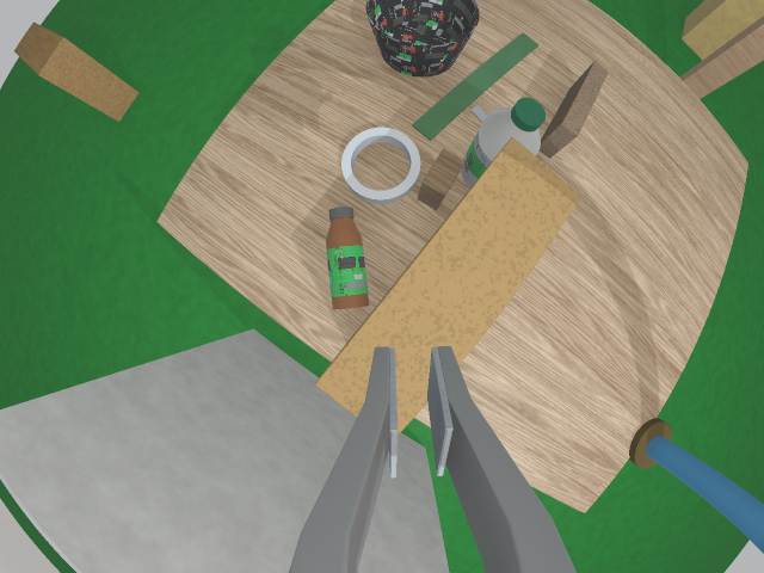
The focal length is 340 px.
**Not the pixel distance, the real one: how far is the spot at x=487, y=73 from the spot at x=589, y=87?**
154 millimeters

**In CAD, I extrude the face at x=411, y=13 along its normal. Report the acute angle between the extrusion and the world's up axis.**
80 degrees

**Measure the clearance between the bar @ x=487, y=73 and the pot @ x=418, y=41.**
28 millimeters

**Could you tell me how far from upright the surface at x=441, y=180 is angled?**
90 degrees

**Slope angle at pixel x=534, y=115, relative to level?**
0 degrees

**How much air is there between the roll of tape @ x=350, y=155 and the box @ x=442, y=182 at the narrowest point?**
12 millimeters

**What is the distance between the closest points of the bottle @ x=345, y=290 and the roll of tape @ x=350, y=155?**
19 millimeters

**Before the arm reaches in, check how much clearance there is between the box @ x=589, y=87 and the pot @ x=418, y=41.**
154 millimeters

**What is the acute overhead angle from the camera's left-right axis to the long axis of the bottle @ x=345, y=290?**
84 degrees

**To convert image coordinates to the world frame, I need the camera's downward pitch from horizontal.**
88 degrees

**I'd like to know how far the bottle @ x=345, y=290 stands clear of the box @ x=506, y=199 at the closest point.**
7 millimeters

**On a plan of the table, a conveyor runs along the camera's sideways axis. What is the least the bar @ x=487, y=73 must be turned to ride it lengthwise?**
46 degrees

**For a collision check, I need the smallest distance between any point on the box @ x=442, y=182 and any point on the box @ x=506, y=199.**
16 millimeters

